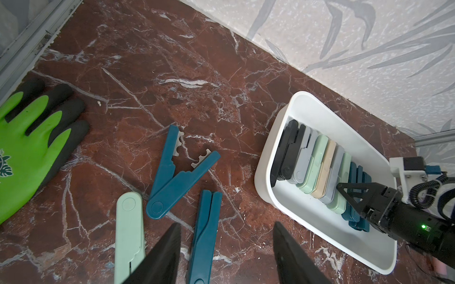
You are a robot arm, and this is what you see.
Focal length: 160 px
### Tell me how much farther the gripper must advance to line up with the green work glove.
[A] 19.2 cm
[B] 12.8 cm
B

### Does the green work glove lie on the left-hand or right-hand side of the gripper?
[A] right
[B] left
B

